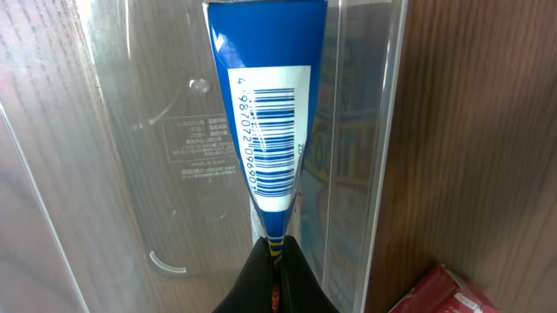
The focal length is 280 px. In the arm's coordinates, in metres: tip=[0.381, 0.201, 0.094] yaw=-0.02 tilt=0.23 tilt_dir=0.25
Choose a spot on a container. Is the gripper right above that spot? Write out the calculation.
Container: pixel (128, 223)
Spot straight below the gripper: (241, 151)
Gap right in the image ≈ -0.081 m
Gap up in the image ≈ -0.049 m
Image right, in the arm's axes = (cos(yaw), sin(yaw)) = (cos(-0.02), sin(-0.02)) = (1.000, -0.020)
Image up, in the arm's axes = (-sin(yaw), cos(yaw)) = (0.020, 1.000)
Move = gap right × image right + gap up × image up = -0.081 × (1.000, -0.020) + (-0.049) × (0.020, 1.000) = (-0.082, -0.047) m
New position = tip + move = (0.381, 0.201) + (-0.082, -0.047) = (0.299, 0.154) m
Distance to move = √((-0.082)² + (-0.047)²) = 0.095 m
Lined up (within 0.02 m)? 0.095 ≥ 0.02, so no
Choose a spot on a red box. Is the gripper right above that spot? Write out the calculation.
Red box: pixel (444, 295)
Spot straight below the gripper: (241, 151)
Gap right in the image ≈ 0.173 m
Gap up in the image ≈ -0.141 m
Image right, in the arm's axes = (cos(yaw), sin(yaw)) = (cos(-0.02), sin(-0.02)) = (1.000, -0.020)
Image up, in the arm's axes = (-sin(yaw), cos(yaw)) = (0.020, 1.000)
Move = gap right × image right + gap up × image up = 0.173 × (1.000, -0.020) + (-0.141) × (0.020, 1.000) = (0.170, -0.144) m
New position = tip + move = (0.381, 0.201) + (0.170, -0.144) = (0.551, 0.057) m
Distance to move = √(0.170² + (-0.144)²) = 0.223 m
Lined up (within 0.02 m)? 0.223 ≥ 0.02, so no
